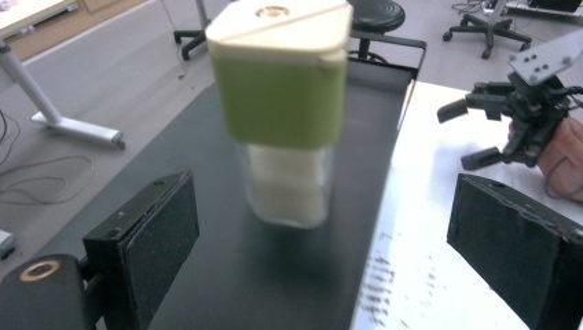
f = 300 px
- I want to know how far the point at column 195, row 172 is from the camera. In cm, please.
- 23.7 centimetres.
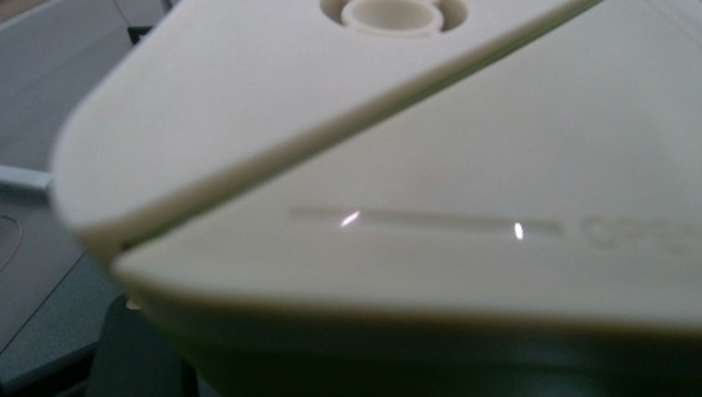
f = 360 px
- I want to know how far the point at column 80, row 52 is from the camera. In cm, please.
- 179.0 centimetres.
